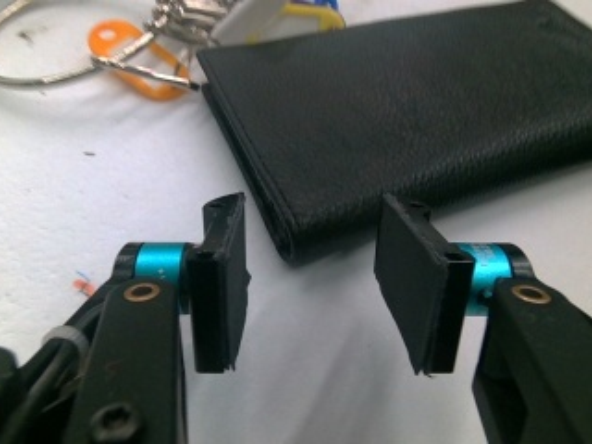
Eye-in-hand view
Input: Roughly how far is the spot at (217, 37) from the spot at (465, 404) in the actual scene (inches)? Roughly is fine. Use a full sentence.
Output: distance from the spot at (217, 37) to the spot at (465, 404) is roughly 6 inches
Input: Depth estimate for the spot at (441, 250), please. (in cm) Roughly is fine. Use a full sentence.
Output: The range from the camera to the spot at (441, 250) is 8 centimeters.
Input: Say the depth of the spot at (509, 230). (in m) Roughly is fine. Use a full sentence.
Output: In camera coordinates, the spot at (509, 230) has a depth of 0.14 meters.
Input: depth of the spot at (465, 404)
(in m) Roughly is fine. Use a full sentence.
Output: Relative to the camera, the spot at (465, 404) sits at a depth of 0.11 meters.
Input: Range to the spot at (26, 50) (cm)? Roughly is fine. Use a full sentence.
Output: The spot at (26, 50) sits 17 centimeters from the camera.
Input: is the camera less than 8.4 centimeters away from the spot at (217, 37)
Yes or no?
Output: No
